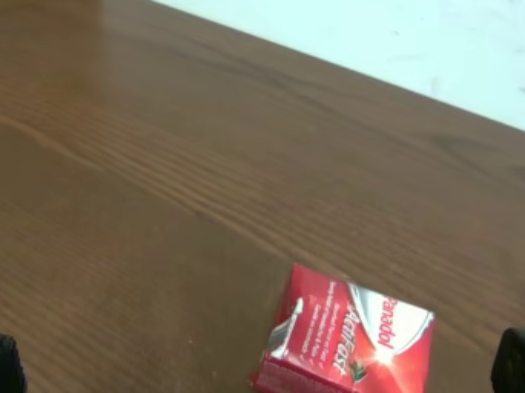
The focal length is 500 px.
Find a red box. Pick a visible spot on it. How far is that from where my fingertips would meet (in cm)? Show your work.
Where the fingertips would meet: at (241, 358), depth ≈ 9.5 cm
Red box: at (346, 356), depth ≈ 24.8 cm
Ahead = object depth - fingertip depth = 24.8 - 9.5 = 15.3 cm
Right of the fingertips ≈ 5.0 cm
Down from the fingertips ≈ 5.4 cm
Total distance = sqrt(ahead^2 + right^2 + down^2) = sqrt(15.3^2 + 5.0^2 + 5.4^2) = 17.0 cm
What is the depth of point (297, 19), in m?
0.611
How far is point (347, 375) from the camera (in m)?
0.242
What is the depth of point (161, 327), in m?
0.285
